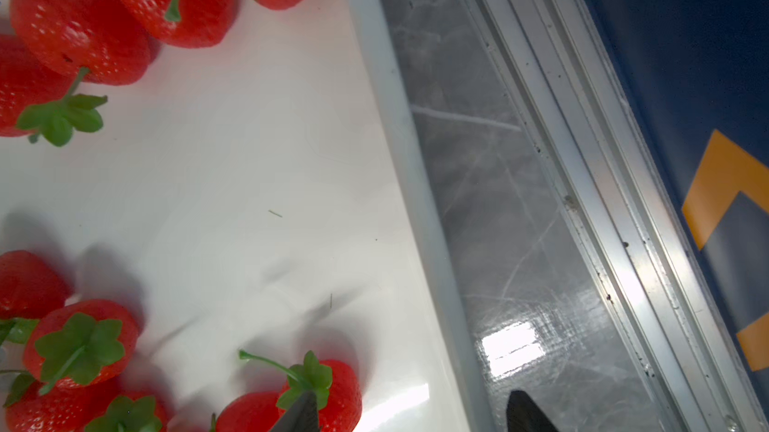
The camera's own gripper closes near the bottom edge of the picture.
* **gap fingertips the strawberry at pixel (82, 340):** 164 mm
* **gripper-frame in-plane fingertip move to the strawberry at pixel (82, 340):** 157 mm left and 20 mm down
